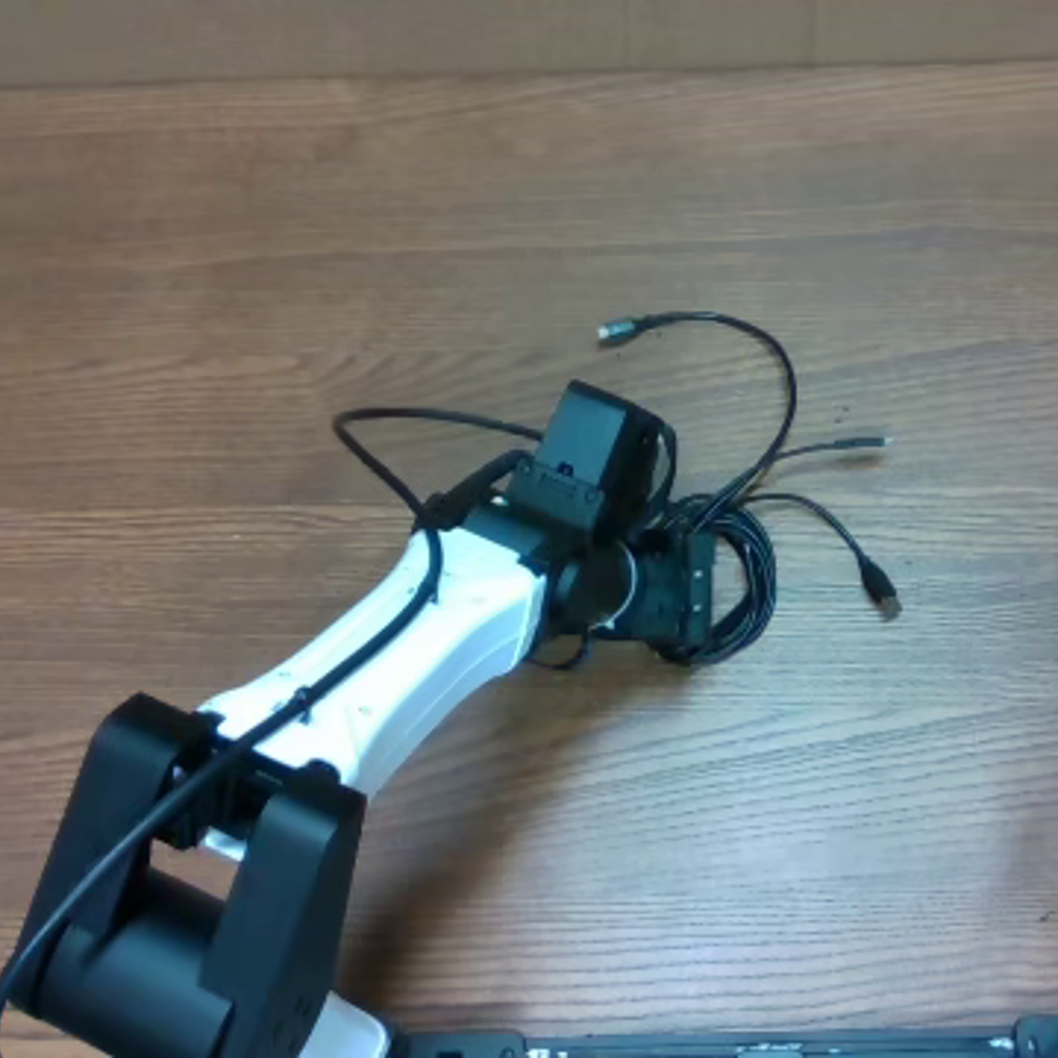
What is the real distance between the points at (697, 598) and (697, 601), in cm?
0.2
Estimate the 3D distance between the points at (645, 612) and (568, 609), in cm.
15.8
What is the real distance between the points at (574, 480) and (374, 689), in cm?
21.0
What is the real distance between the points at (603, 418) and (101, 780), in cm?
31.8
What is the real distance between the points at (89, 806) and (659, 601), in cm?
39.4
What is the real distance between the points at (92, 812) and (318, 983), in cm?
10.0
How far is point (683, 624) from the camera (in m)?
0.794
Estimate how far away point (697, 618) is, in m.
0.805
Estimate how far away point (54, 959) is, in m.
0.448
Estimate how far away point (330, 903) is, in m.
0.455
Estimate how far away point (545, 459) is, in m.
0.690
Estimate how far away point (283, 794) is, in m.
0.440
